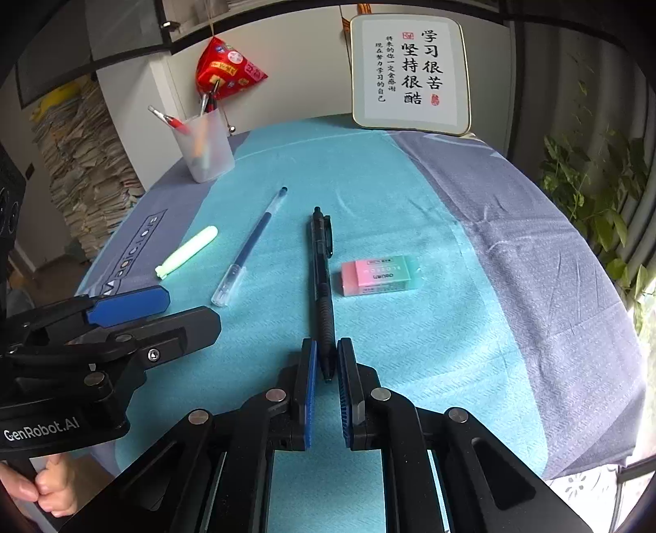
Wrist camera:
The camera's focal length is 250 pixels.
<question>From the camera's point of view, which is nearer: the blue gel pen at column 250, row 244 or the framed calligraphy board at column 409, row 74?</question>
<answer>The blue gel pen</answer>
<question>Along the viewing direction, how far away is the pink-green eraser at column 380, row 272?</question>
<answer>14.6 centimeters</answer>
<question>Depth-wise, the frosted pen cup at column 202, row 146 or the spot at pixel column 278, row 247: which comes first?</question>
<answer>The spot at pixel column 278, row 247</answer>
